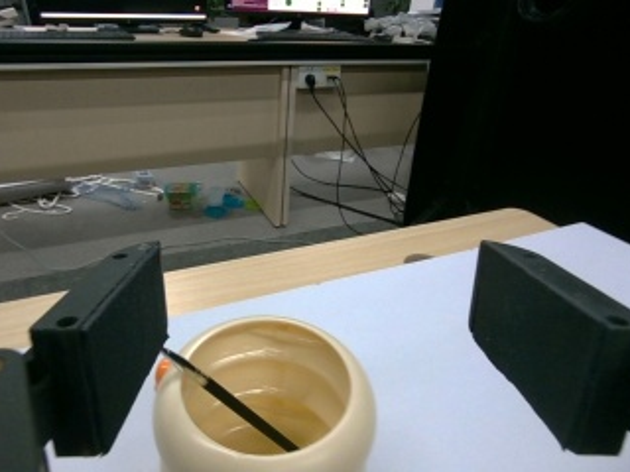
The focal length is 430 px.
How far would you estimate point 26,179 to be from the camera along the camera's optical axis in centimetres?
130.4

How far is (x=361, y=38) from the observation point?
4.484ft

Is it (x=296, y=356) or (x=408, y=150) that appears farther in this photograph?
(x=408, y=150)

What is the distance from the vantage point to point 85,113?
1.294m

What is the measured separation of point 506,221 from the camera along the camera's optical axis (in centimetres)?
63.2

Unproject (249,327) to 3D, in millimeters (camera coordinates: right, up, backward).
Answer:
(-36, -49, -228)

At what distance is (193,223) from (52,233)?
0.563m

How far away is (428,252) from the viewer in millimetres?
532

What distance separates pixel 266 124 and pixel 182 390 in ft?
4.990

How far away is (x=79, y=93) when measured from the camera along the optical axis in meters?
1.258

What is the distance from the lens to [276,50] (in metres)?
1.025

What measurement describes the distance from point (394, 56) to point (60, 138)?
1.055 m

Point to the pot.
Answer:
(266, 413)

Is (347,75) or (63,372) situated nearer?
(63,372)

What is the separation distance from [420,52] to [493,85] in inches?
9.72

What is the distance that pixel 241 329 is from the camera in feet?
0.744

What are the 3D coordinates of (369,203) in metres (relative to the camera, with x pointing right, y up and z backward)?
(0.263, 0.160, -2.136)

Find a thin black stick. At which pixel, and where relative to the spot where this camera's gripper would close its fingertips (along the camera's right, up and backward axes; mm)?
(235, 406), offset (-42, -78, -97)

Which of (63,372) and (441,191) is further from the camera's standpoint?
(441,191)
